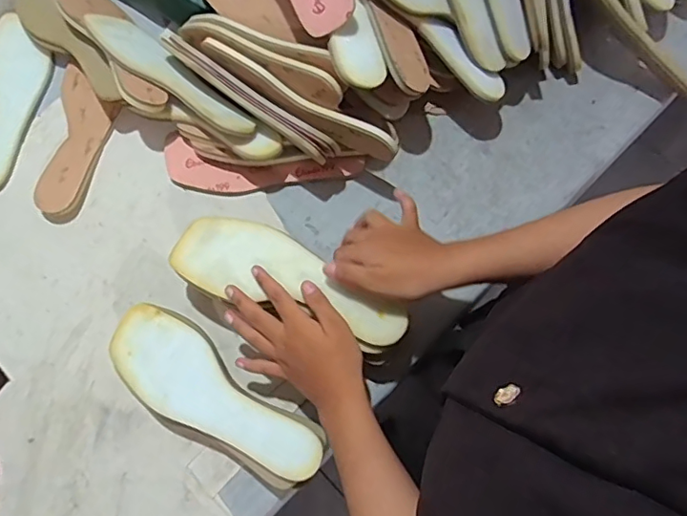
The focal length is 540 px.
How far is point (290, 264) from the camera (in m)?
0.52
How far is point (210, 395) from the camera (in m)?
0.53
